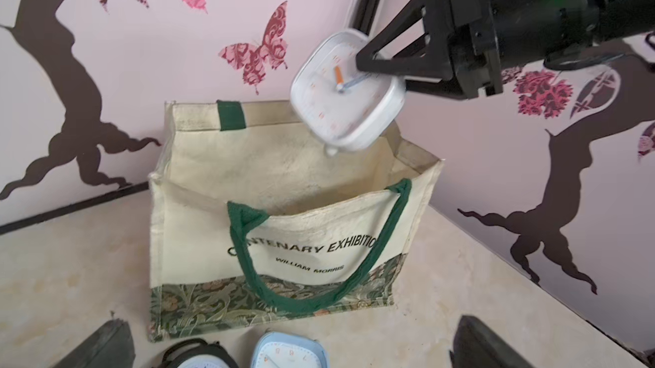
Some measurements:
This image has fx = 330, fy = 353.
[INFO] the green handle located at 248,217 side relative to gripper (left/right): Left.
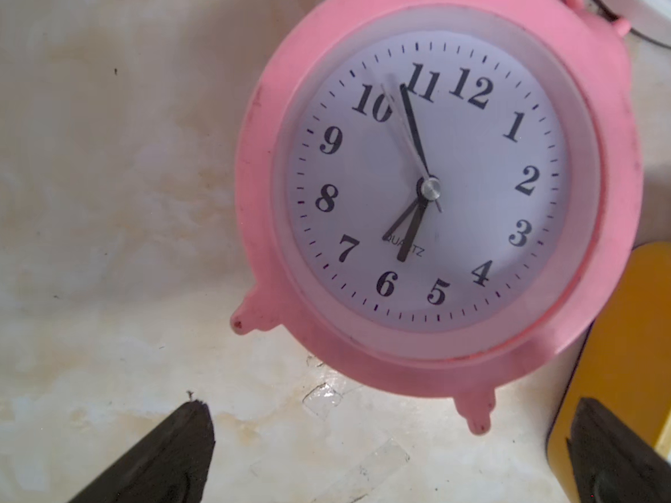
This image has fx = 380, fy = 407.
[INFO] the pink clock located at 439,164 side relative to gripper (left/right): Right.
